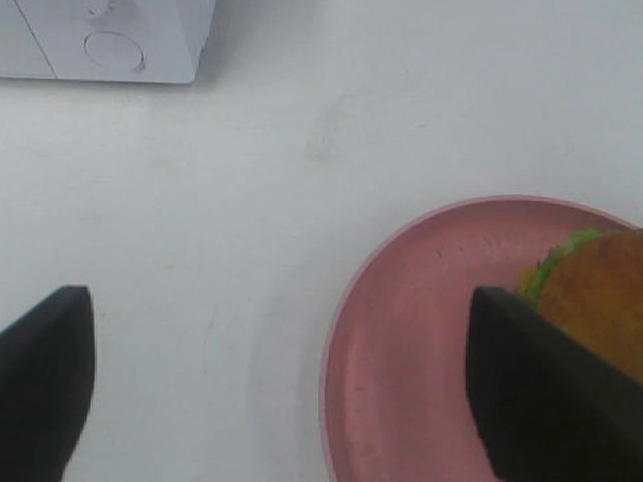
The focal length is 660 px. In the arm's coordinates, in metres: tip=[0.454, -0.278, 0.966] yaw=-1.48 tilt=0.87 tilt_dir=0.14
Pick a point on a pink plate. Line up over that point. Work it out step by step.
Pink plate: at (416, 360)
Where the gripper would land: (299, 456)
Offset right in the image ≈ 0.060 m
Offset up in the image ≈ 0.044 m
Image right, in the arm's axes = (cos(yaw), sin(yaw)) = (cos(-1.48), sin(-1.48)) = (0.091, -0.996)
Image up, in the arm's axes = (-sin(yaw), cos(yaw)) = (0.996, 0.091)
Move = offset right × image right + offset up × image up = 0.060 × (0.091, -0.996) + 0.044 × (0.996, 0.091) = (0.049, -0.056) m
Goal = tip + move = (0.454, -0.278) + (0.049, -0.056) = (0.503, -0.334) m
Distance to move = √(0.049² + (-0.056)²) = 0.074 m
Lined up already (within 0.02 m)? 0.074 ≥ 0.02, so no
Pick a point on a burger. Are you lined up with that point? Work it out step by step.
Burger: at (635, 306)
Where the gripper would land: (299, 456)
Offset right in the image ≈ 0.128 m
Offset up in the image ≈ 0.043 m
Image right, in the arm's axes = (cos(yaw), sin(yaw)) = (cos(-1.48), sin(-1.48)) = (0.091, -0.996)
Image up, in the arm's axes = (-sin(yaw), cos(yaw)) = (0.996, 0.091)
Move = offset right × image right + offset up × image up = 0.128 × (0.091, -0.996) + 0.043 × (0.996, 0.091) = (0.054, -0.124) m
Goal = tip + move = (0.454, -0.278) + (0.054, -0.124) = (0.508, -0.402) m
Distance to move = √(0.054² + (-0.124)²) = 0.135 m
Lined up (within 0.02 m)? 0.135 ≥ 0.02, so no
